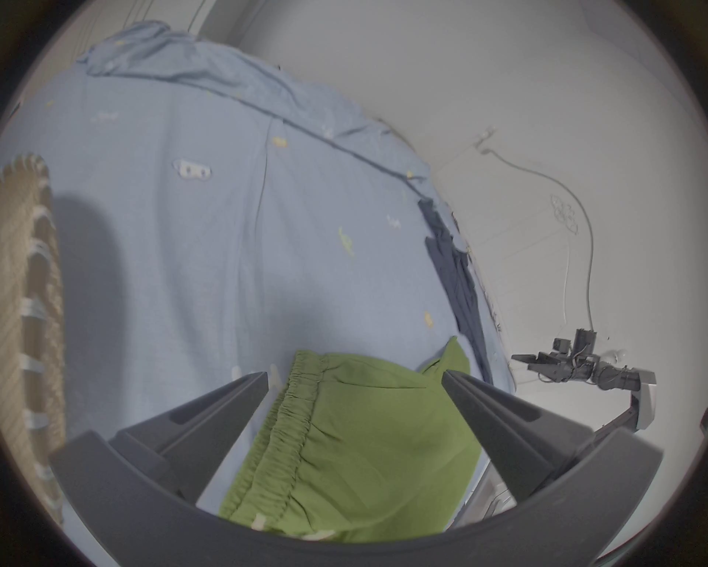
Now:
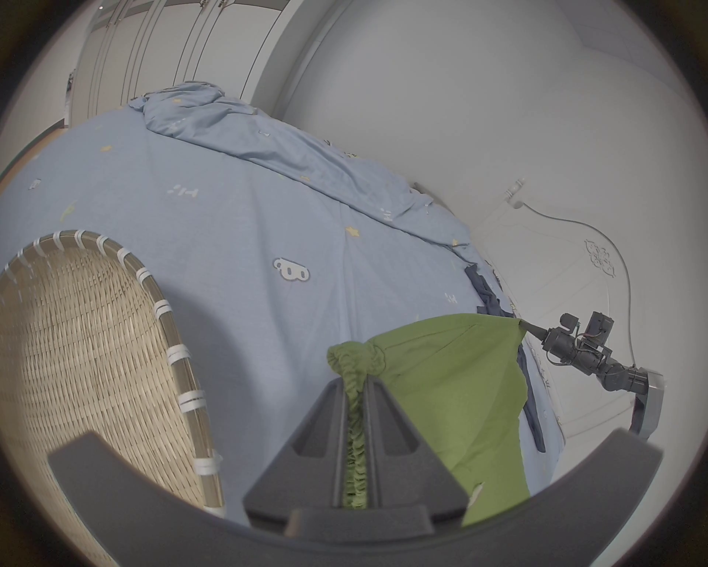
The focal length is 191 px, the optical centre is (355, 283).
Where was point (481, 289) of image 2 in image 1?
[434, 222]
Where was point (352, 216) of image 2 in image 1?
[283, 129]
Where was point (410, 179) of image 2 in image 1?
[374, 114]
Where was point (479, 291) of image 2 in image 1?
[432, 224]
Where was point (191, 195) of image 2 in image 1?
[112, 118]
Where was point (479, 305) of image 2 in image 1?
[429, 236]
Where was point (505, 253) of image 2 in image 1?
[466, 197]
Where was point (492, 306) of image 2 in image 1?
[443, 241]
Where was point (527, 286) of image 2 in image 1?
[485, 232]
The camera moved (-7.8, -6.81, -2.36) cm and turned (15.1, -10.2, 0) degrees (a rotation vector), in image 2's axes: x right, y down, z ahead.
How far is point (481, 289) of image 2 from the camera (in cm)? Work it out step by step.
In image 1: (434, 222)
Lens distortion: too large to triangulate
Estimated depth ~ 62.5 cm
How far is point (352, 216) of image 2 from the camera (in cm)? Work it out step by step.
In image 1: (283, 129)
Lens distortion: too large to triangulate
Estimated depth ~ 43.8 cm
